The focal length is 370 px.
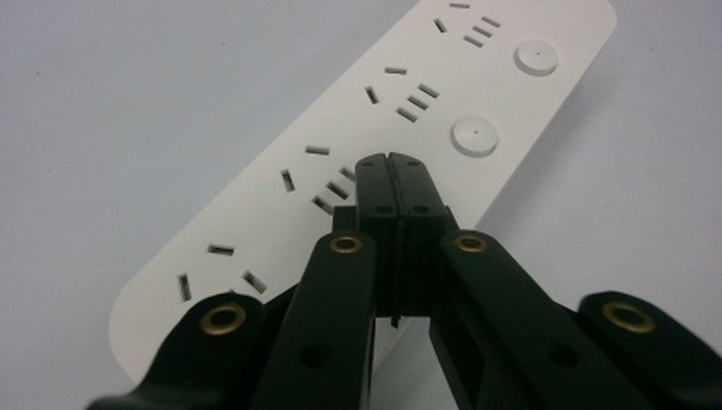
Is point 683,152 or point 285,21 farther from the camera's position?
point 285,21

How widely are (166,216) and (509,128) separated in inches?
5.21

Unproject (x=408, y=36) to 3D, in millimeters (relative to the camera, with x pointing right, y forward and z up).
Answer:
(19, 144, 65)

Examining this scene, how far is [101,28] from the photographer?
0.198m

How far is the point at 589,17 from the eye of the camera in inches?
5.67

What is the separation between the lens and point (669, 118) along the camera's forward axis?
161 mm

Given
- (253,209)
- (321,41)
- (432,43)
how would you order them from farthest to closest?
(321,41)
(432,43)
(253,209)

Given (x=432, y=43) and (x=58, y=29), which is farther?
(x=58, y=29)

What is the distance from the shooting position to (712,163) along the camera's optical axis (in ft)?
0.496

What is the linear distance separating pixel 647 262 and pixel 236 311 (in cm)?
14.6

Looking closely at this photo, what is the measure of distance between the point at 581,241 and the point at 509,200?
3.0cm

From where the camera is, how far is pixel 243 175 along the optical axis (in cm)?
12.0

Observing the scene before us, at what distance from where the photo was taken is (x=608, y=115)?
0.163 m

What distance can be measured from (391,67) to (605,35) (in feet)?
0.273

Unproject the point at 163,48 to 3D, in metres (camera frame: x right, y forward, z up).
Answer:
(-0.101, 0.189, 0.080)

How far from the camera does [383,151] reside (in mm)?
122

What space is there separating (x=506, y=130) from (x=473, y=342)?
8.5 cm

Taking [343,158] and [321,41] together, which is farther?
[321,41]

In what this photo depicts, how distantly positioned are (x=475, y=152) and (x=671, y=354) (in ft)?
0.254

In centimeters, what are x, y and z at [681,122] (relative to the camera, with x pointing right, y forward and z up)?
(14.0, 16.0, 3.6)

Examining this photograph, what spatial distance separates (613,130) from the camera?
6.27 inches

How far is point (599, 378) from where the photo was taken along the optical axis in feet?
0.150

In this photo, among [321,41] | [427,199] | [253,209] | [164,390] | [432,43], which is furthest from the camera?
[321,41]
